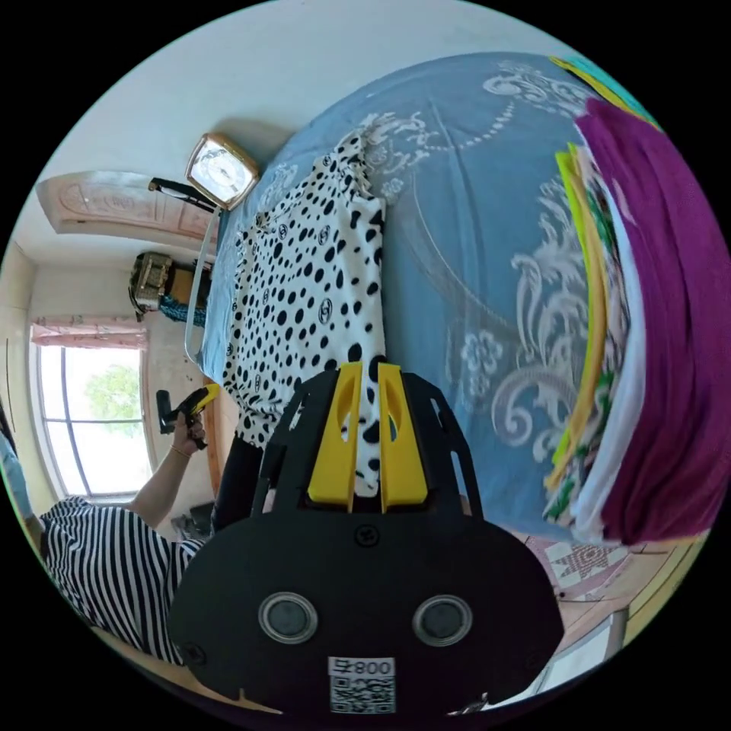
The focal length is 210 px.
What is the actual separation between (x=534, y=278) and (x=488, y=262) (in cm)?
5.2

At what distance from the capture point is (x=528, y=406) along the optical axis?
0.164 metres

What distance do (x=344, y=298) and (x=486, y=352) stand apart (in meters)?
0.208

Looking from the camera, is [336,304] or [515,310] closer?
[515,310]

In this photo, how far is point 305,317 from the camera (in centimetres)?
36.7

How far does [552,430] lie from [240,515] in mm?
635

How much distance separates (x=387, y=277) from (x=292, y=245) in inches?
11.66

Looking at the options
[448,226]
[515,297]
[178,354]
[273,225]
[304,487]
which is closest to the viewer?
[304,487]

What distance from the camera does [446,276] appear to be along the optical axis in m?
0.216

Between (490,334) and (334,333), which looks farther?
(334,333)

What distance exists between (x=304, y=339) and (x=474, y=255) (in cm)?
29.0

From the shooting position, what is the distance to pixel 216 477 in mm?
2927

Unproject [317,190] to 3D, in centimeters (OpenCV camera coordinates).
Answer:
(-11.9, -41.3, 37.6)

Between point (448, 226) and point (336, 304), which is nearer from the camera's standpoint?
point (448, 226)

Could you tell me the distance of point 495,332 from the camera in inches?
7.33

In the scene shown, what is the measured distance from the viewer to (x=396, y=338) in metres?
0.256

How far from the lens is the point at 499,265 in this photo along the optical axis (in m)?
0.179

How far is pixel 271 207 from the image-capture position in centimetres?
52.5

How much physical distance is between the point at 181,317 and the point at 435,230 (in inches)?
121.92

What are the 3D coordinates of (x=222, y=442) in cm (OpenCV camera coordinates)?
(-225.0, 107.1, 272.7)

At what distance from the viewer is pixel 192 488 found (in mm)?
2579

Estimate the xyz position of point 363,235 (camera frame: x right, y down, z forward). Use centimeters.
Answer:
(-0.8, -20.0, 27.7)

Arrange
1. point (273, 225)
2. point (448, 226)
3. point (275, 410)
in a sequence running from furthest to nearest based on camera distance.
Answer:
1. point (273, 225)
2. point (275, 410)
3. point (448, 226)
